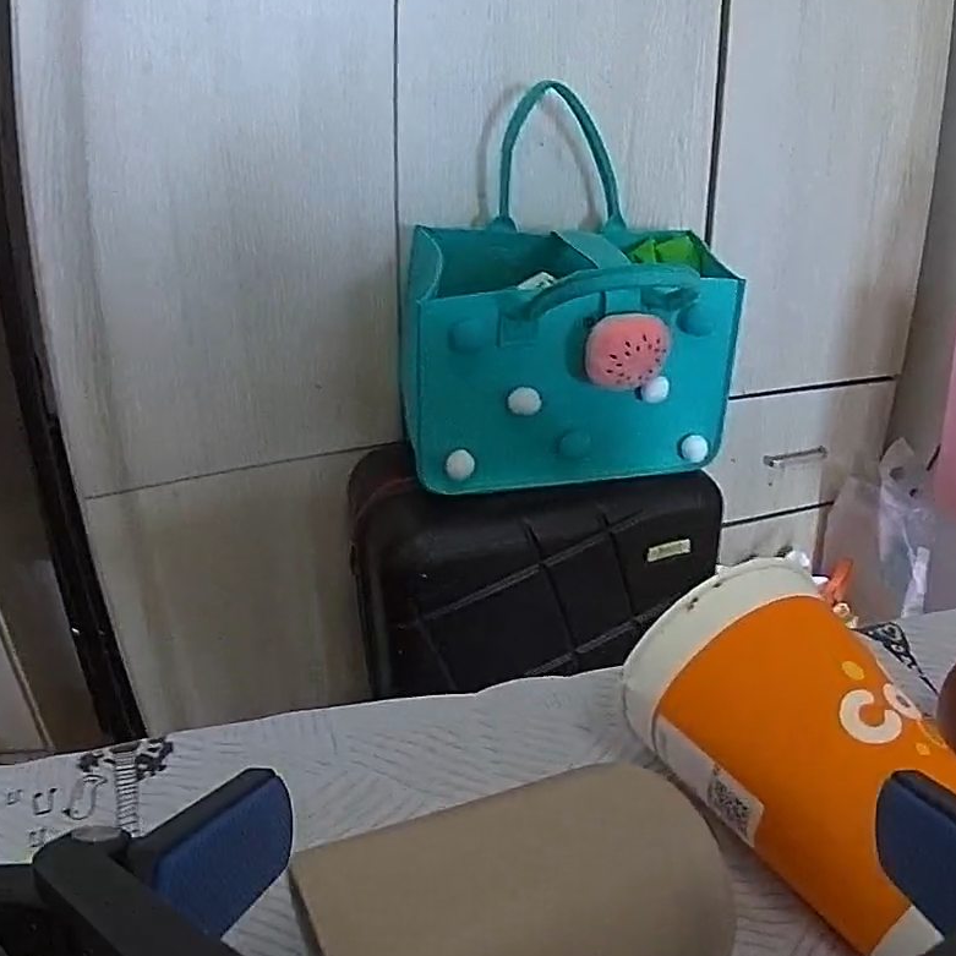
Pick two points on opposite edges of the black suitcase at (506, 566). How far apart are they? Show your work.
Physical size ≈ 35.5 cm
Endpoints: (354, 573), (716, 558)
Size in the image = √((716 - 354)² + (573 - 558)²) = 362 px
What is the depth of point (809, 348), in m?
1.11
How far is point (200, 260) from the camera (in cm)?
76.7
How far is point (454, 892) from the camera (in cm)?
19.7
